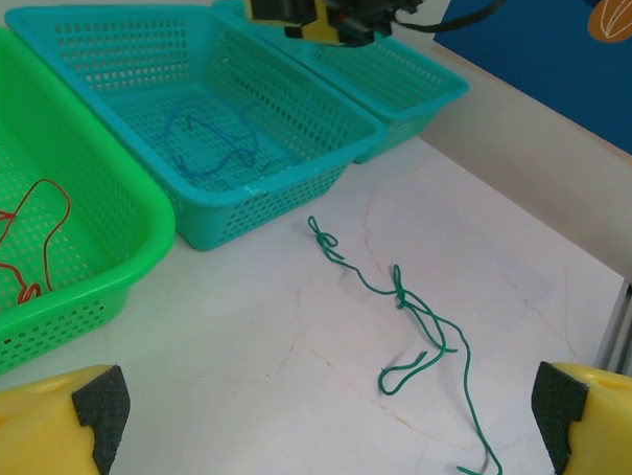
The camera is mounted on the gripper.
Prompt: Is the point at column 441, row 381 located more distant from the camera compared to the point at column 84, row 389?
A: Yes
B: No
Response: A

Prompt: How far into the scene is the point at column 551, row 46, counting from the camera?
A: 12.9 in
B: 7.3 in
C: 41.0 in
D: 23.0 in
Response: D

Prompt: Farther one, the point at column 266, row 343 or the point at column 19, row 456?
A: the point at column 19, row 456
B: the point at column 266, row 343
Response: B

